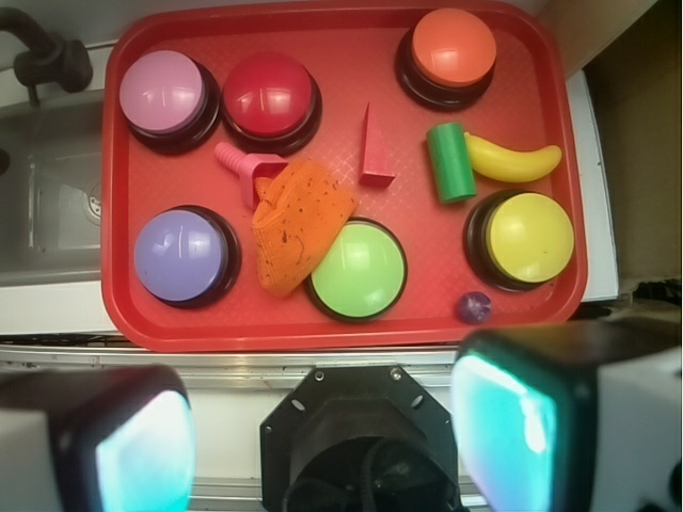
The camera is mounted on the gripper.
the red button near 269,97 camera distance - 270 mm
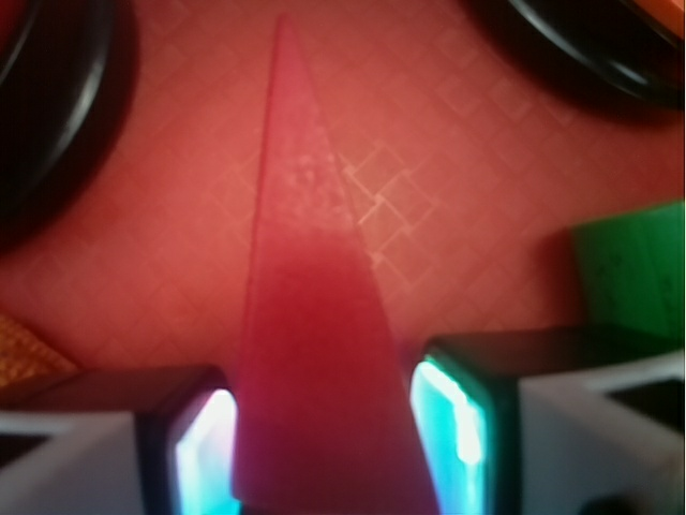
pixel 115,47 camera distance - 72 mm
